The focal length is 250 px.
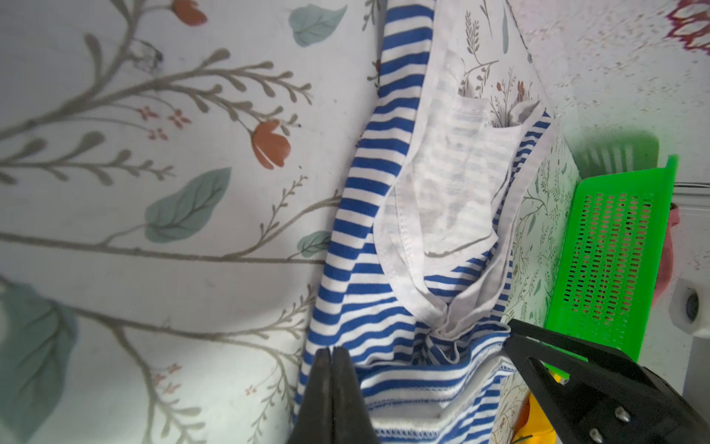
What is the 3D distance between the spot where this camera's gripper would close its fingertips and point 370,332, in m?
0.04

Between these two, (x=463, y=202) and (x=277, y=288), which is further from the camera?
(x=463, y=202)

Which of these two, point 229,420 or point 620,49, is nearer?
point 229,420

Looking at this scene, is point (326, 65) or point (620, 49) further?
point (620, 49)

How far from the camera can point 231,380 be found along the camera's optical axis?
0.308ft

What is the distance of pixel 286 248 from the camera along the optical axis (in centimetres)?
10.0

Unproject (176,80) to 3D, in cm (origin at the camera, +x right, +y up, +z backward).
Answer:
(-4.8, 3.9, -7.4)

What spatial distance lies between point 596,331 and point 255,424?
1.549 ft

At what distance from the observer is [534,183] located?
10.76 inches

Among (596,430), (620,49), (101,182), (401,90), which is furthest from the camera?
(620,49)

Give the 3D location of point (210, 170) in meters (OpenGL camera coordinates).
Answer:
(-0.042, 0.015, -0.082)

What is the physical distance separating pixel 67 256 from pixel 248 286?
49 millimetres

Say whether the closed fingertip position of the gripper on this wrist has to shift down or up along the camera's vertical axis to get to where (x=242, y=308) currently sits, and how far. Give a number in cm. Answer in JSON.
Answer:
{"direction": "up", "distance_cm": 1.9}

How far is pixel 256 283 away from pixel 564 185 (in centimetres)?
44.9

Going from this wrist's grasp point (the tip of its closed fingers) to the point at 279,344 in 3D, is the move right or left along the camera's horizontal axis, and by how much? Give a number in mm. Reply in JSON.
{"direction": "left", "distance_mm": 25}

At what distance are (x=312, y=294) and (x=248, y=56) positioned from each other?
3.47 inches

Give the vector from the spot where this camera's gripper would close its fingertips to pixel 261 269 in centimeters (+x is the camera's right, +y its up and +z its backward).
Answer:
(-3.0, 3.3, 0.0)

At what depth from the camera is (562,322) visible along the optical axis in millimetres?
378

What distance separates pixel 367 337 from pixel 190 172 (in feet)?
0.35

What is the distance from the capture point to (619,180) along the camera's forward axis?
0.37 m

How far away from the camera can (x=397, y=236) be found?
129 millimetres

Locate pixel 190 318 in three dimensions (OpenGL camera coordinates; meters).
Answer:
(-0.050, -0.031, -0.084)

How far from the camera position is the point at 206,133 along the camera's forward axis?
0.263 feet

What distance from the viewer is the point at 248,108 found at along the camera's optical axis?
0.09 meters

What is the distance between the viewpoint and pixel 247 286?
0.306ft

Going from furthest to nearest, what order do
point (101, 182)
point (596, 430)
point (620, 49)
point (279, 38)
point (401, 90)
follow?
point (620, 49)
point (596, 430)
point (401, 90)
point (279, 38)
point (101, 182)
